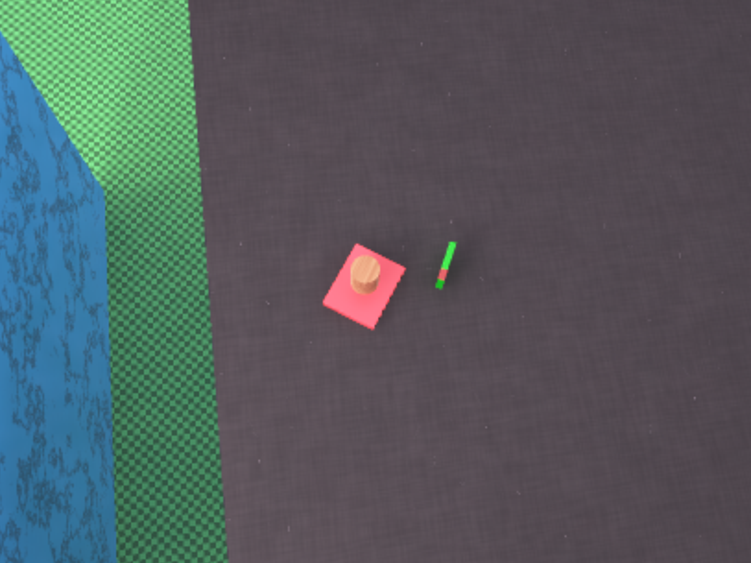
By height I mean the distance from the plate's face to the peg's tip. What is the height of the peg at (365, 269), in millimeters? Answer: 51 millimetres.
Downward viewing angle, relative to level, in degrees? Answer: 72°.
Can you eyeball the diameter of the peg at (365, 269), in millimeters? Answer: 37 millimetres.
